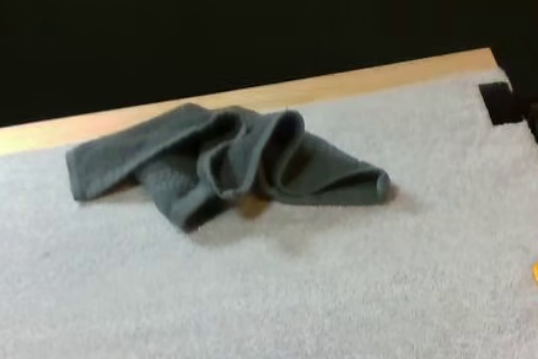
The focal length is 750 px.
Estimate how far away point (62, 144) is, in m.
0.735
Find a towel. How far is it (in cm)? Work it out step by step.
Position in the image: (198, 160)
Edge pixels: (71, 183), (335, 146)
Size in pixels = sqrt((335 - 71)**2 + (183 - 146)**2) = 267 px
Actual size ~ 23.0 cm
Depth = focal length * actual size / size in pixels = 750 * 23.0 / 267 = 64.6 cm
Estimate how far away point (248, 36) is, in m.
1.180
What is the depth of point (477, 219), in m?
0.549
